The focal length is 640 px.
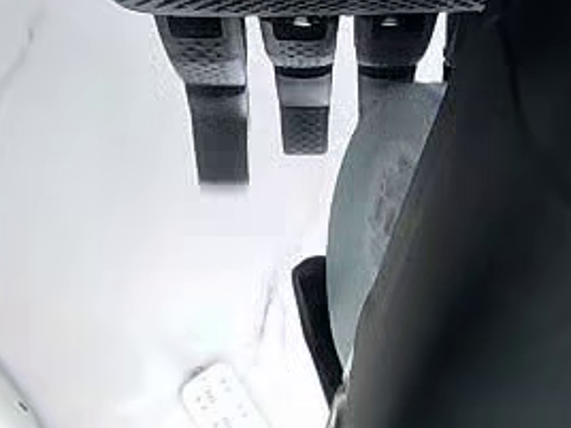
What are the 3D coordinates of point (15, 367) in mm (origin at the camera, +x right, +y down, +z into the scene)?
(-304, 170, 806)

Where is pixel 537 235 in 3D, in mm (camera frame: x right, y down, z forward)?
(24, 2, 60)

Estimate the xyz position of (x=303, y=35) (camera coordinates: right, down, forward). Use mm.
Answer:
(4, -40, 139)

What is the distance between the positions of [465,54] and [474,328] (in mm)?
29

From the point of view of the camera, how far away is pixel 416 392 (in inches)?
3.00

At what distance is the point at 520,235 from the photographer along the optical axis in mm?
61

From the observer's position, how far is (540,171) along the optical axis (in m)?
0.058

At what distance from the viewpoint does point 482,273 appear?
66 millimetres

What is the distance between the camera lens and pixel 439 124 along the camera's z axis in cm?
7.0

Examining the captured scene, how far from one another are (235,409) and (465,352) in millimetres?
817

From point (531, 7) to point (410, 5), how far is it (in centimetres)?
3.4

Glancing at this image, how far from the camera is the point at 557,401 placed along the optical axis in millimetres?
68

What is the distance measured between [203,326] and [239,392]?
9.4 centimetres

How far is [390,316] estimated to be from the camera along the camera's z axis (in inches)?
3.07

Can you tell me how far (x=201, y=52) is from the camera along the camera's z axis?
0.136m

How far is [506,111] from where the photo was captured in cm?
6.0
